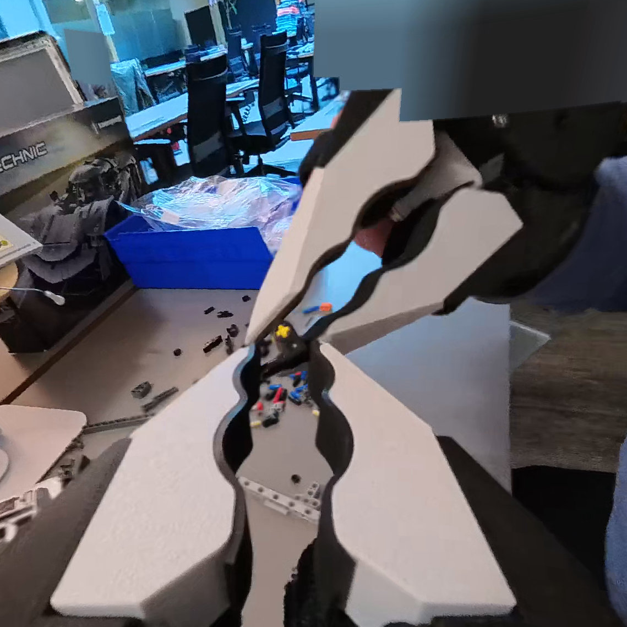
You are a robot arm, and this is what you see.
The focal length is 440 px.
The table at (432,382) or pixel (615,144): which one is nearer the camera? Pixel (615,144).
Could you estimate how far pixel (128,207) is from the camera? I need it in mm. 752 mm.
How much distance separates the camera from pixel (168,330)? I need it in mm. 634 mm.
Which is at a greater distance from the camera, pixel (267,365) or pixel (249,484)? Pixel (249,484).
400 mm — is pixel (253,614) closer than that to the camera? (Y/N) Y.
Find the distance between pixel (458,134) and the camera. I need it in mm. 180 mm.
